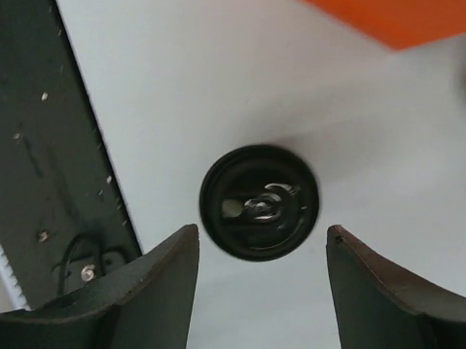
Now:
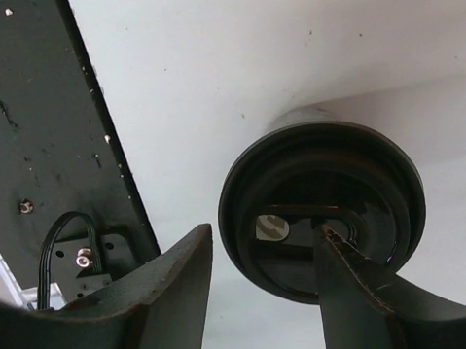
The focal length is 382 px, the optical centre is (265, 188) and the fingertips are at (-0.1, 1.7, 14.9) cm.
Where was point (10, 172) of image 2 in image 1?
[32, 210]
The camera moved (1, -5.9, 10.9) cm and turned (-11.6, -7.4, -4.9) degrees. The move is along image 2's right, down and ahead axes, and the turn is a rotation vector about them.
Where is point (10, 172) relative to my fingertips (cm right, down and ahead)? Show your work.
Match in image 1: (32, 210)
Lens distortion: small
Without the rotation = (32, 210) rotated by (11.6, 7.4, 4.9) degrees = (95, 116)
Shift in x = 95 - 10 = 85 px
Pixels from centre = 95 - 265 = -170 px
Depth = (focal length * move right - pixels from centre * move ahead) / shift = (382 * 1 - (-170) * 10.9) / 85 = (382 - (-1853)) / 85 = 2235 / 85 = 26.3 cm
Right of the camera ~ -17.8 cm
Down from the camera ~ -1.1 cm
Offset = (right, down, depth) - fingertips = (-17.8, -1.1, 26.3) - (-0.1, 1.7, 14.9) = (-17.7, -2.8, 11.4) cm
Would the fingertips close on that exact spot? no
